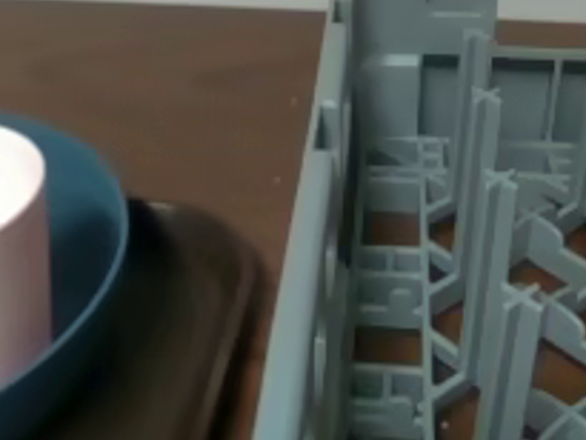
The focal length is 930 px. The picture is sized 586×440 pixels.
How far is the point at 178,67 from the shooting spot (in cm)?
53.3

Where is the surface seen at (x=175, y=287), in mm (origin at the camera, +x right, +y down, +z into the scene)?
(-46, 26, 368)

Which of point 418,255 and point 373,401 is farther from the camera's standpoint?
point 418,255

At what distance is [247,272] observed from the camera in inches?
14.58

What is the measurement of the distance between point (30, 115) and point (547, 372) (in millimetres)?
299

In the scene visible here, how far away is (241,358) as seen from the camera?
0.340 meters

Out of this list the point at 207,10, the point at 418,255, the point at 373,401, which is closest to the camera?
the point at 373,401

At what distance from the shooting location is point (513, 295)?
0.260 metres

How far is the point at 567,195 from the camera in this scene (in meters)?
0.406

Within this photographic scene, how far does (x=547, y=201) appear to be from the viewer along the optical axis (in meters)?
0.412

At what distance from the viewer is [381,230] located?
0.398 m

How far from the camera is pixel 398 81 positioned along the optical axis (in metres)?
0.406

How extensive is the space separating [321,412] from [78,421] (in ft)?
0.393

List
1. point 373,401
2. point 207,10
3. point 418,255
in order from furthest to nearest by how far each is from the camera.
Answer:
point 207,10
point 418,255
point 373,401

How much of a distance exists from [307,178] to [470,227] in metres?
0.125

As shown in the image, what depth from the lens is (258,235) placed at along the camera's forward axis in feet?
1.316

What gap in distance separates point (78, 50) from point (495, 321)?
13.48 inches

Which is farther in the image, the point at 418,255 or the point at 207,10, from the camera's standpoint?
the point at 207,10

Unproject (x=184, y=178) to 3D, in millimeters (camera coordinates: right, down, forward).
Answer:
(-52, -20, 439)

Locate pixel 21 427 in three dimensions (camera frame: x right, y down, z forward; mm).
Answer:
(-84, 64, 291)

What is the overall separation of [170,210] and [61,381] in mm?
122

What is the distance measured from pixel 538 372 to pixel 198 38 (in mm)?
319
